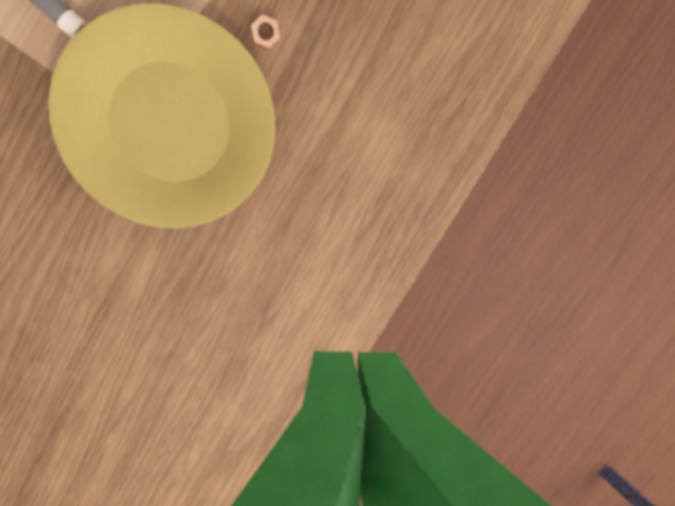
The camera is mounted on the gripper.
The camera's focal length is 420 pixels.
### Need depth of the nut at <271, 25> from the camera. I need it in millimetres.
Somewhere near 310 mm.

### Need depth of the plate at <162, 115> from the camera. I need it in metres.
The plate at <162, 115> sits about 0.310 m away.

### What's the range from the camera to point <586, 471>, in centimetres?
The camera is 163.8 cm from point <586, 471>.

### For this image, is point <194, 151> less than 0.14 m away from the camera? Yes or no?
no

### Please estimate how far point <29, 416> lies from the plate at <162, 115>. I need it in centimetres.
roughly 28.7 cm

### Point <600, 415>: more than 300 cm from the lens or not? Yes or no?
no

